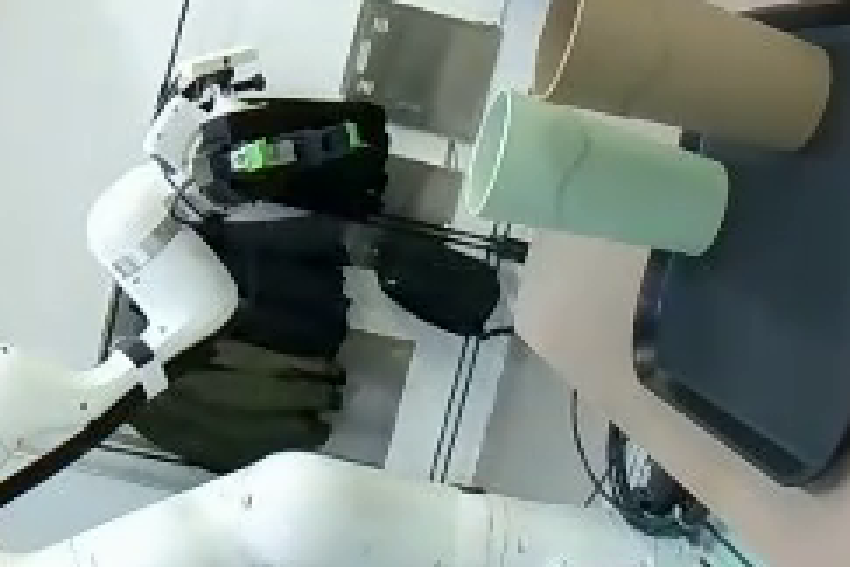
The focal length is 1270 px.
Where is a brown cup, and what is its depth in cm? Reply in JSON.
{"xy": [638, 47], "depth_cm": 66.4}
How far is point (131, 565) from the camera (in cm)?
102.5
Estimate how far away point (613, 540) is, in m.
1.142
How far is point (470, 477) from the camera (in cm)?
470.4
